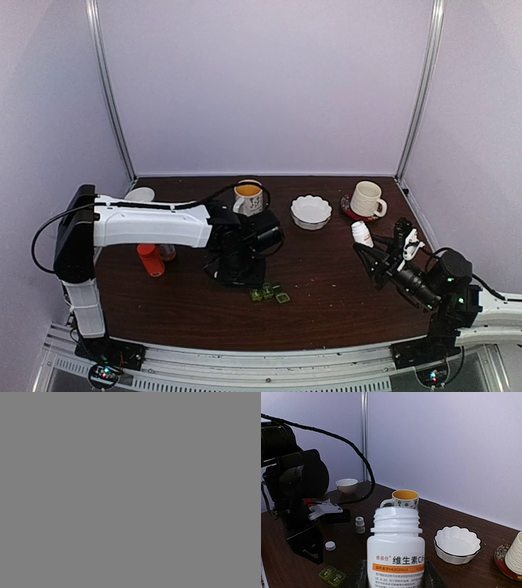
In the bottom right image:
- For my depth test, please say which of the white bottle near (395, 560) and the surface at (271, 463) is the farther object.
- The surface at (271, 463).
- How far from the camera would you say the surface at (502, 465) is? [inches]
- 19 inches.
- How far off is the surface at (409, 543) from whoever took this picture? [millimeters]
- 78 millimeters.
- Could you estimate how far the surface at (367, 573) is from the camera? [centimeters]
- 8 centimeters.
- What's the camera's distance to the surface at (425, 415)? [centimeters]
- 67 centimeters.
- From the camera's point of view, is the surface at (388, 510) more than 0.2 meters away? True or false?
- False.
